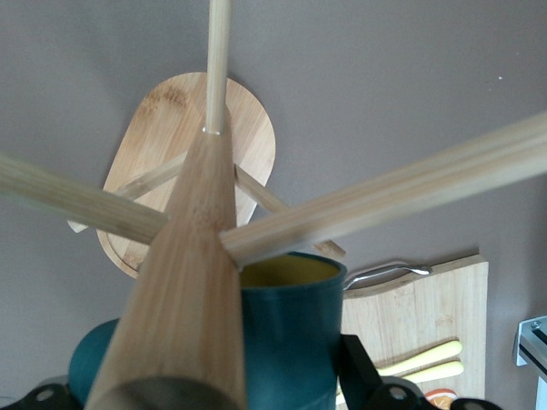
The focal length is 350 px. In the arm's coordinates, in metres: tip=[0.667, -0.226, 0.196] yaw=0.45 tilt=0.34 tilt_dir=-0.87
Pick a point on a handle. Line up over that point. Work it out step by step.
Handle: at (449, 349)
Spot straight below the gripper: (229, 203)
Gap right in the picture ~ 0.256 m
Gap up in the picture ~ -0.195 m
Picture right, in the arm's axes = (cos(yaw), sin(yaw)) = (cos(0.45), sin(0.45)) = (0.900, 0.435)
Picture up, in the arm's axes = (-sin(yaw), cos(yaw)) = (-0.435, 0.900)
Move = gap right * picture right + gap up * picture up = 0.256 * (0.900, 0.435) + (-0.195) * (-0.435, 0.900) = (0.315, -0.064) m
New position = tip + move = (0.667, -0.226) + (0.315, -0.064) = (0.982, -0.290) m
Length of the move = sqrt(0.315**2 + (-0.064)**2) = 0.321 m
Lined up before moving (within 0.02 m)? 0.321 >= 0.02, so no
